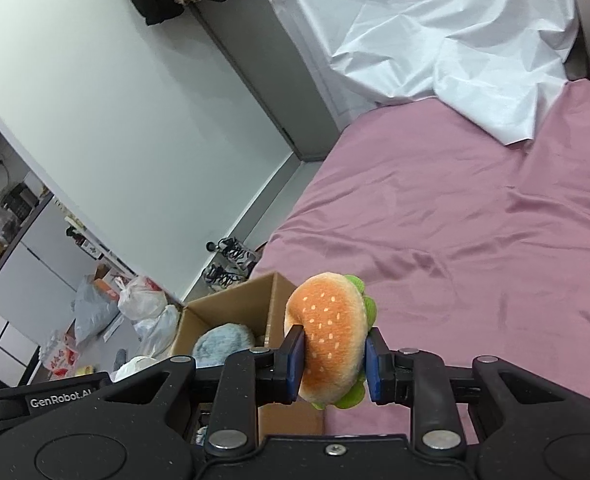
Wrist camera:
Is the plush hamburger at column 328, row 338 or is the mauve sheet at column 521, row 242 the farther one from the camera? The mauve sheet
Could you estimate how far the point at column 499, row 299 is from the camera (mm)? Approximately 290 mm
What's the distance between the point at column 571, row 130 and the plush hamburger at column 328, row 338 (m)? Approximately 0.441 m
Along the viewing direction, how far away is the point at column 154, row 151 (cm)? Approximately 133.8 cm
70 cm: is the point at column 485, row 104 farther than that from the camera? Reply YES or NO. NO
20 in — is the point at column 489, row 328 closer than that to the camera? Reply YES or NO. YES
